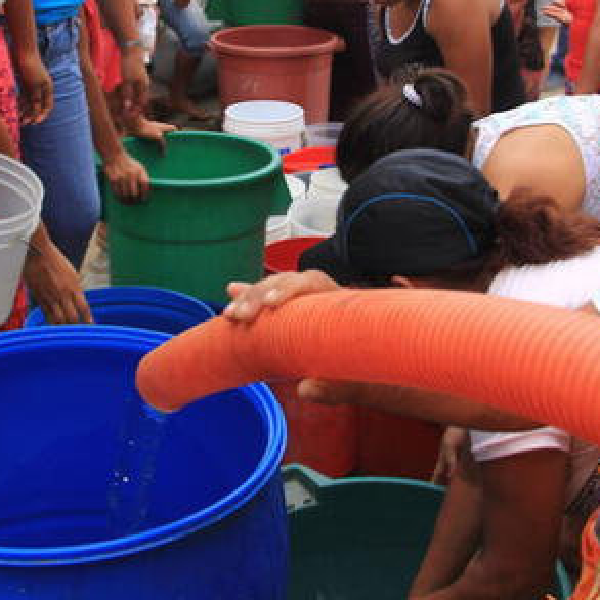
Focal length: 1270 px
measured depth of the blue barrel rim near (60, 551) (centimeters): 165
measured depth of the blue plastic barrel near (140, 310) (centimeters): 284
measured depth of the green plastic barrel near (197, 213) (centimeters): 305
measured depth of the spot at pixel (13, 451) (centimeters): 227
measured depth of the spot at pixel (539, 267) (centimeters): 219
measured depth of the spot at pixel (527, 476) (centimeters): 200
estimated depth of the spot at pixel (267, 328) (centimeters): 170
